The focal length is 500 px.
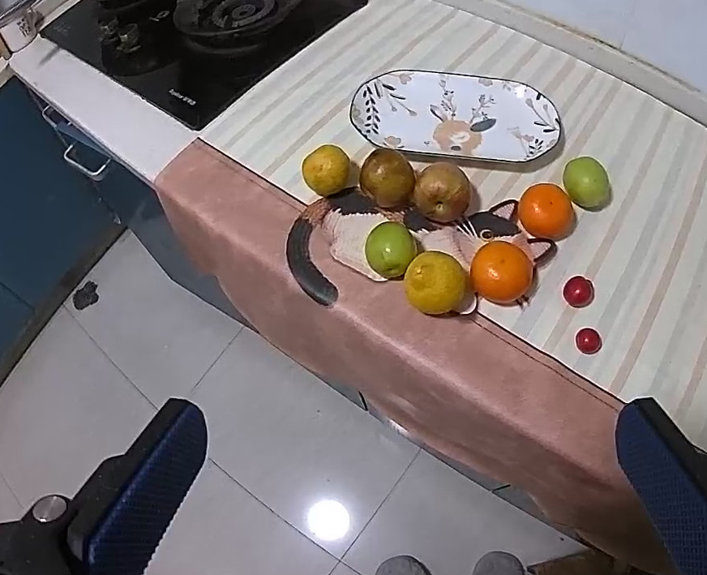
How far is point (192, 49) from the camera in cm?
77.5

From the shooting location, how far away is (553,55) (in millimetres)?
693

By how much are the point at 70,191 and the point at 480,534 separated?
4.791 feet

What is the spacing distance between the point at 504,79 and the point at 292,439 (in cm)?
99.5

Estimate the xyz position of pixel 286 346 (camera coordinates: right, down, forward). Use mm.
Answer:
(-105, 92, 769)

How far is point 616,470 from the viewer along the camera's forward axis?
1.390ft

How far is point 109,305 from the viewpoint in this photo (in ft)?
4.862

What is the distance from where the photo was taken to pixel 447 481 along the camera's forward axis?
1.163 metres

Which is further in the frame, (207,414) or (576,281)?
(207,414)

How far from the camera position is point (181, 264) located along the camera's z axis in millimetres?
1104

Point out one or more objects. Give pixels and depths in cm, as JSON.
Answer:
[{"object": "cat-shaped mat", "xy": [486, 227], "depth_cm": 56.1}, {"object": "empty oval patterned plate", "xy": [455, 115], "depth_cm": 63.6}, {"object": "gas stove", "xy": [211, 30], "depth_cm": 76.4}]

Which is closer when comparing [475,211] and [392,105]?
[475,211]

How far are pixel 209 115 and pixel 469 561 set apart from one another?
1114 millimetres

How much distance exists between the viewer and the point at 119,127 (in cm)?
70.8

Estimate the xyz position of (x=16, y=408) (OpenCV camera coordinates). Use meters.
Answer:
(-1.130, 0.413, 1.348)

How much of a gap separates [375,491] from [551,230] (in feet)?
2.897

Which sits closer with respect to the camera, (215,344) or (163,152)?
(163,152)

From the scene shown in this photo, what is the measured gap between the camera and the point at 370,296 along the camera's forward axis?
536 mm
